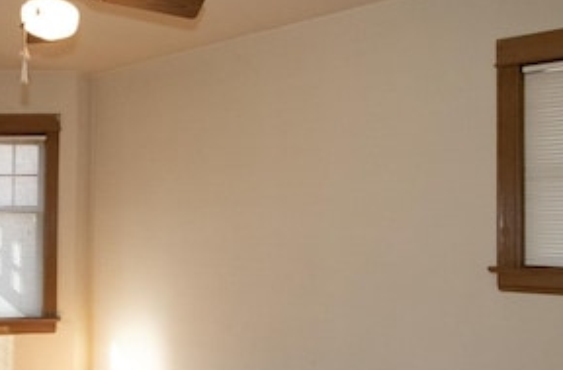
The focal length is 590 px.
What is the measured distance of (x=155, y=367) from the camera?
13.8 feet

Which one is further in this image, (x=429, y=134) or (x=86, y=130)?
(x=86, y=130)

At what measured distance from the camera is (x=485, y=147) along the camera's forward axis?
3.26 meters

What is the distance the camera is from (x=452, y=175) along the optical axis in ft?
10.9

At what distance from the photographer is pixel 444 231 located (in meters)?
3.31

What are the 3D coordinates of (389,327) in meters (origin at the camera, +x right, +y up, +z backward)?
(0.59, -0.81, -3.39)

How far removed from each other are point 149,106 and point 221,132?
0.73 metres

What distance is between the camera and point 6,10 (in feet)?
10.8

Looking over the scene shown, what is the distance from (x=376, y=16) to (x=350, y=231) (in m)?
1.23

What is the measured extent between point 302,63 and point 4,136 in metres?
2.38

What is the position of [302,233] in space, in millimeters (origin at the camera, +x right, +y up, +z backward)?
(107, -313, -3712)

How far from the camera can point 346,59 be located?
12.0 ft

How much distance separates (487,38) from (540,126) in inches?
20.5

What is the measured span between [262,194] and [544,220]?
5.18ft

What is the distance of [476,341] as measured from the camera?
10.4 ft

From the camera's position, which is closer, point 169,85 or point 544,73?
point 544,73

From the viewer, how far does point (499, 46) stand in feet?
10.7

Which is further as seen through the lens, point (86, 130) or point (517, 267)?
point (86, 130)

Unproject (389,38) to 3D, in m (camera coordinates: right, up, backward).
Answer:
(0.57, 0.80, -3.55)

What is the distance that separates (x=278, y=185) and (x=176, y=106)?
105 centimetres

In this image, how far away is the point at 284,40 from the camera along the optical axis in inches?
153
